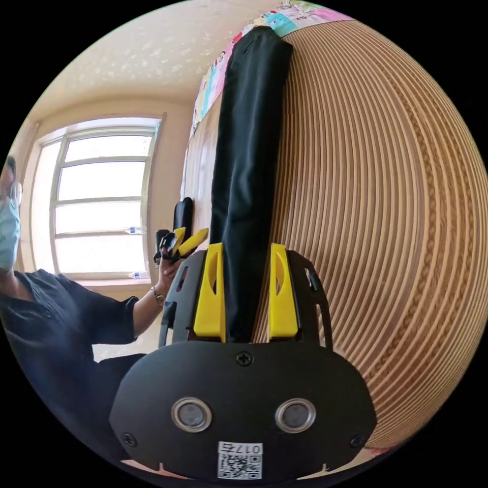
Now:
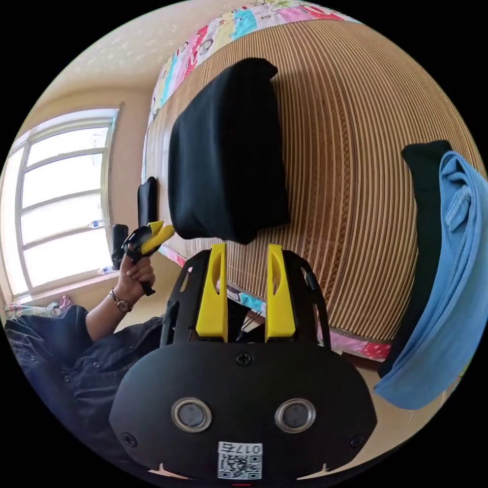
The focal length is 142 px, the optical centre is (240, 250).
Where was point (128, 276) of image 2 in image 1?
moved
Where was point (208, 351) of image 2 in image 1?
on the gripper
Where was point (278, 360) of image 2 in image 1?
on the gripper
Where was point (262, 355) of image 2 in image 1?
on the gripper
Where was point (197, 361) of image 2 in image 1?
on the gripper
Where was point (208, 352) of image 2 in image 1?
on the gripper
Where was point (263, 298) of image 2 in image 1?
hidden
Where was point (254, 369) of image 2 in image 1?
on the gripper
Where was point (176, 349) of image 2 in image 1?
on the gripper
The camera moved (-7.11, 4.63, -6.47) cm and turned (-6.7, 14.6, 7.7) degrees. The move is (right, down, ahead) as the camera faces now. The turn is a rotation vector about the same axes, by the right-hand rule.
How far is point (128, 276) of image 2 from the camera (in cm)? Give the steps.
Match in image 1: it moved, so can't triangulate
Estimated depth ~ 25.9 cm
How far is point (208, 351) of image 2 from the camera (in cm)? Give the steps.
Match in image 1: it moves with the camera, so can't triangulate
Estimated depth ~ 4.6 cm
